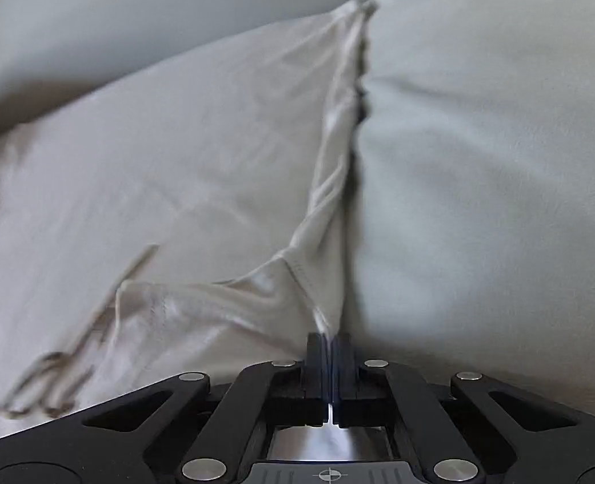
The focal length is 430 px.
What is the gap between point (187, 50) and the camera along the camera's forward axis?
1.466 feet

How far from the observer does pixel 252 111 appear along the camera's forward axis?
1.026 feet

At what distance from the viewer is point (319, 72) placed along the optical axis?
0.33 metres

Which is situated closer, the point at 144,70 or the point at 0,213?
the point at 0,213

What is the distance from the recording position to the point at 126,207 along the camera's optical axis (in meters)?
0.28

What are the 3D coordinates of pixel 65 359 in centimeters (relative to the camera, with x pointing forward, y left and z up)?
(18.7, 11.8, -5.7)

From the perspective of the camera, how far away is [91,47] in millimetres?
474

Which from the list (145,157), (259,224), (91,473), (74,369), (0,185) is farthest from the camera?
(0,185)

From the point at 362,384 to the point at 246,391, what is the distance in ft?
0.10

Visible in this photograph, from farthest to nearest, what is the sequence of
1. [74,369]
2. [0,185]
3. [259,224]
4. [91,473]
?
1. [0,185]
2. [259,224]
3. [74,369]
4. [91,473]

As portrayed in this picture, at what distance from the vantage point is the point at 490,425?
67 mm

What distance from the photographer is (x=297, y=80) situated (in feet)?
1.08

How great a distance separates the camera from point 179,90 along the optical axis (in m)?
0.39

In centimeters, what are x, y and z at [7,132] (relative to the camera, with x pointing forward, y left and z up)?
(57.0, 48.3, 18.3)

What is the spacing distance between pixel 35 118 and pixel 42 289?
1.441 feet

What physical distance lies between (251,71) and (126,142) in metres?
0.13

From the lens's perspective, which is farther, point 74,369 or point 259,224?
point 259,224

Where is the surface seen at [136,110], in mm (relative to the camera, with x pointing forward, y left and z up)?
(389, 161, 131)

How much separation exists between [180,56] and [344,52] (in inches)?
8.49

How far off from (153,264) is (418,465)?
0.651 feet

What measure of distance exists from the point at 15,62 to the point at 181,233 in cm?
54.3

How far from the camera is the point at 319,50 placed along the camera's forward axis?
14.05 inches
